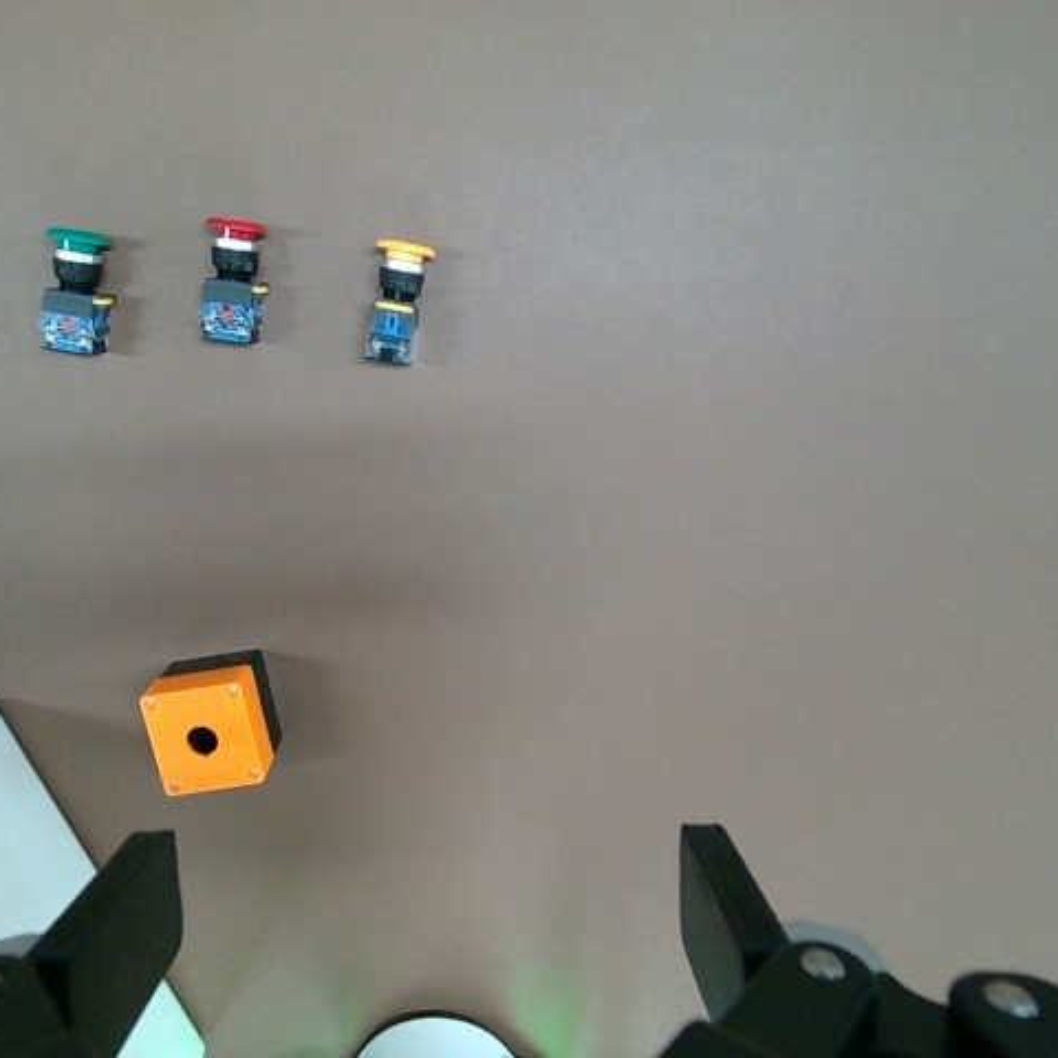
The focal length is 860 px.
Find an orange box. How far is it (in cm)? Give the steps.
Position in the image: (208, 710)
Edges: (195, 659), (228, 787)
Span in pixels = √((228 − 195)² + (787 − 659)²) = 132 px
True span ≈ 9.6 cm
Distance = focal length × true span / span in pixels = 860 × 9.6 / 132 = 62.5 cm
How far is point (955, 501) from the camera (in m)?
0.623
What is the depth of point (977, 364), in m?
0.599
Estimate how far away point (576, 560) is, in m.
0.631
